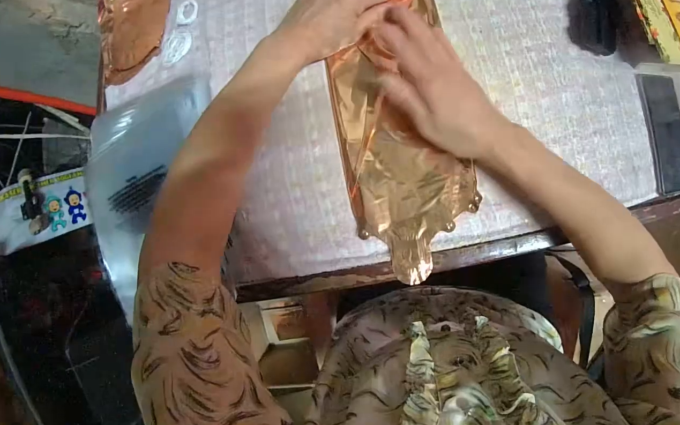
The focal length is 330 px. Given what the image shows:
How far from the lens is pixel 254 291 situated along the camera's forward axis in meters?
0.363

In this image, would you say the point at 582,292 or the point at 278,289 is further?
the point at 582,292

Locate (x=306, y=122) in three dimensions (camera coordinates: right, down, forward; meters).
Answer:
(-0.038, -0.098, 0.354)

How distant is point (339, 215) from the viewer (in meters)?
0.352

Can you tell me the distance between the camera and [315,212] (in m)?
0.356

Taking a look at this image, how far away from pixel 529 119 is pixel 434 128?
0.414ft

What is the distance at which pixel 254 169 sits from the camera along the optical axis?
366mm

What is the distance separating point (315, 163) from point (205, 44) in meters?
0.232

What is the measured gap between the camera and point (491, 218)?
32.0 cm

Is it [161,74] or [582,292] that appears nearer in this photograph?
[161,74]

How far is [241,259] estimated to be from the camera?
36.6cm

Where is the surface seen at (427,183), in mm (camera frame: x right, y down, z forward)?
(89, -30, 331)

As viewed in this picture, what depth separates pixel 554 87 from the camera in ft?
0.985

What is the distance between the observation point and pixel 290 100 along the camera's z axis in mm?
355

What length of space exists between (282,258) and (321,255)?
0.045 metres

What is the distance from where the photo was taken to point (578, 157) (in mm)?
299

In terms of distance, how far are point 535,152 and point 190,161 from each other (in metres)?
0.304

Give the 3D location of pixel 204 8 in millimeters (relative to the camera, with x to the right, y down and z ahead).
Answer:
(-202, -280, 368)

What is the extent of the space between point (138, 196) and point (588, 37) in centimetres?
59.6

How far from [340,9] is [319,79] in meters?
0.084
